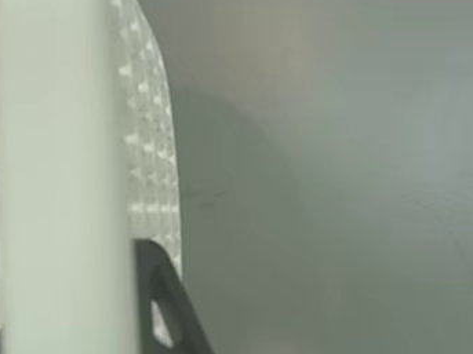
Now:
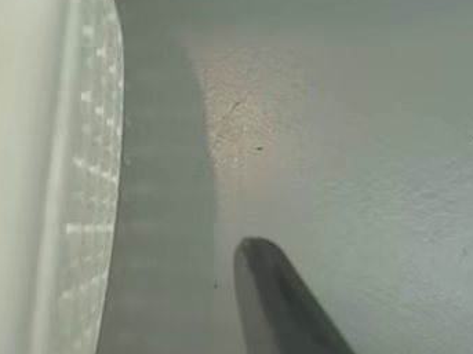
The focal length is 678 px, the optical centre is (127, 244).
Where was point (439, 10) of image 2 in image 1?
out of view
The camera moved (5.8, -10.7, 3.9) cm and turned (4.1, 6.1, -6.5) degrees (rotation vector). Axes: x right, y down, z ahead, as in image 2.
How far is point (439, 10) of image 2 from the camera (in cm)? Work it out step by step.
Match in image 1: out of view, so can't triangulate
Depth: about 20.2 cm
